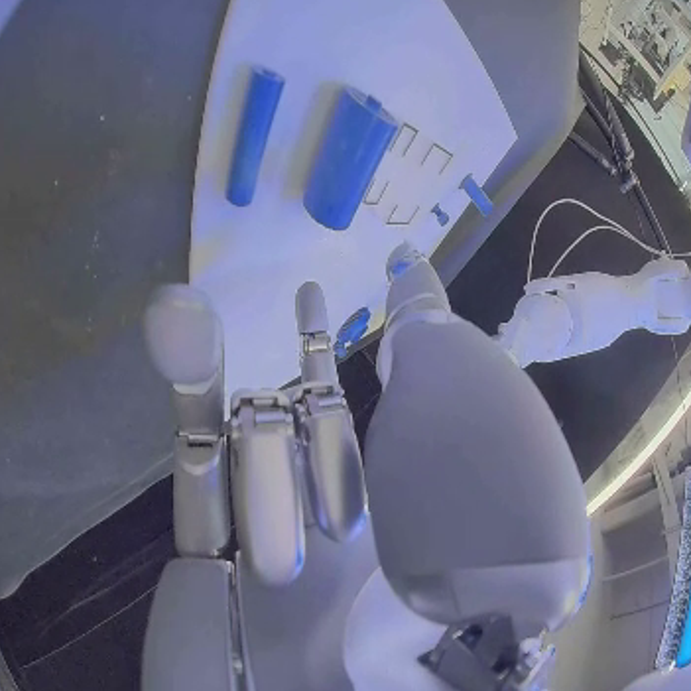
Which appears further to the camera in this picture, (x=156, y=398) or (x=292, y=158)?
(x=156, y=398)

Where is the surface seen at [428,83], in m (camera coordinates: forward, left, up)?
(0.139, -0.051, 0.140)

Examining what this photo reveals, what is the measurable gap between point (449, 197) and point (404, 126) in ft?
0.56

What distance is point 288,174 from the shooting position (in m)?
0.14

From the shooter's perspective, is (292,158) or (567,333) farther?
(567,333)

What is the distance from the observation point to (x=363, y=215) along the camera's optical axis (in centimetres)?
21.5

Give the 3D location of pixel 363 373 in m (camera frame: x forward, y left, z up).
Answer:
(1.027, -0.068, -0.086)

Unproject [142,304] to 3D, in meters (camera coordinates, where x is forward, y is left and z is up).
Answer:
(0.135, 0.122, 0.021)

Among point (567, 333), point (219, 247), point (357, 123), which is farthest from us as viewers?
point (567, 333)

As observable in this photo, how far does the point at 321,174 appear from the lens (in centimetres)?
13.2

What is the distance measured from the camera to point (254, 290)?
196mm

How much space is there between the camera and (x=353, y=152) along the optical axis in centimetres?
11.9

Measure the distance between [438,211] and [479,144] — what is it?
0.08m

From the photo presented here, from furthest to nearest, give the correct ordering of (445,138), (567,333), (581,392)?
(581,392), (567,333), (445,138)

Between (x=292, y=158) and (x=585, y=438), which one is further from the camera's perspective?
(x=585, y=438)

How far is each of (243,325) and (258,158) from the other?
0.443 feet

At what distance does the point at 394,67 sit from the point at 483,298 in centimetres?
74.9

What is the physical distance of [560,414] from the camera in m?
0.82

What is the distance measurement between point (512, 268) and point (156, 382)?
2.733ft

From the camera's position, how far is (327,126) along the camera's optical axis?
128mm

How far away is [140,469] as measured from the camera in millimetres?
264

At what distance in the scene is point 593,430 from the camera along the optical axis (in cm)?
74.7

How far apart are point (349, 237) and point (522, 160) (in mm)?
402
